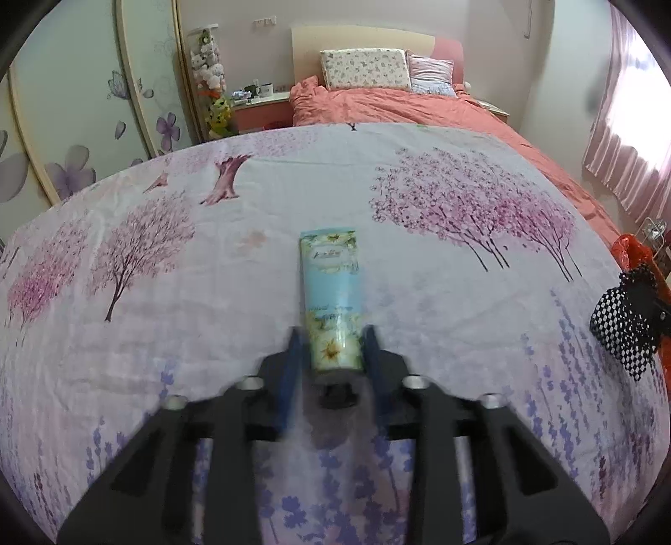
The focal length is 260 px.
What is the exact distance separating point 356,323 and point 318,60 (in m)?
2.082

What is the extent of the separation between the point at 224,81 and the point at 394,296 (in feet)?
7.020

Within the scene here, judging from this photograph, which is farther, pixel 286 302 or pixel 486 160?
pixel 486 160

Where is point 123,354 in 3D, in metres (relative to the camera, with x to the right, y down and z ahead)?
(-0.132, 0.051, 0.115)

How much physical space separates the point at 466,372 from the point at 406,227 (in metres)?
0.110

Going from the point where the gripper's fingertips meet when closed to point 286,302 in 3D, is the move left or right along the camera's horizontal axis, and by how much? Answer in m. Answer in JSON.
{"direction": "left", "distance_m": 0.026}

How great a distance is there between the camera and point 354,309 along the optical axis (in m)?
0.121

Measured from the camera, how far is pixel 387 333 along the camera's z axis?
0.427ft

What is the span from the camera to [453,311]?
13.7 centimetres

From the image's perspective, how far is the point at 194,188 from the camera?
223 mm

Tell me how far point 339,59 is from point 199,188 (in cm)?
184.7

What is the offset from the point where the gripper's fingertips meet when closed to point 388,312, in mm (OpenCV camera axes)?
(30, -13, 8)

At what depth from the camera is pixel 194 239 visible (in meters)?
0.176

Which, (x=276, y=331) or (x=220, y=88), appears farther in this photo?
(x=220, y=88)

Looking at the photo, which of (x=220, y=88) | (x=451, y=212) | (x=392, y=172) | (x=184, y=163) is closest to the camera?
(x=451, y=212)

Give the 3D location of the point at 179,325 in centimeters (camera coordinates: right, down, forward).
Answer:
(-9.2, 3.1, 13.1)

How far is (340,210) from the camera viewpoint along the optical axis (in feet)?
0.634

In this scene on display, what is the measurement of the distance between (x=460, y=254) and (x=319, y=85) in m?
1.889

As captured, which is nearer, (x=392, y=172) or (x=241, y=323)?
(x=241, y=323)

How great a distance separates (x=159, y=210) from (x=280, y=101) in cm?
168.4

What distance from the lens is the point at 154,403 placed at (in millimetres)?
100

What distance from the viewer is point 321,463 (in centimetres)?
9.0

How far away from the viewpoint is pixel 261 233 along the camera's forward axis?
178 mm

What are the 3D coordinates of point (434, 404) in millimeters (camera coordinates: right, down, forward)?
(31, 41, 68)

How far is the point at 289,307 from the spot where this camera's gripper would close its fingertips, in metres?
0.031

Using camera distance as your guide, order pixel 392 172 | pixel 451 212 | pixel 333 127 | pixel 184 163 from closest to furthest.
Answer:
pixel 451 212 < pixel 392 172 < pixel 184 163 < pixel 333 127

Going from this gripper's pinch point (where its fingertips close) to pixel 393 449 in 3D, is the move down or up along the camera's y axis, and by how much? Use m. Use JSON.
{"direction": "down", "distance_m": 0.044}
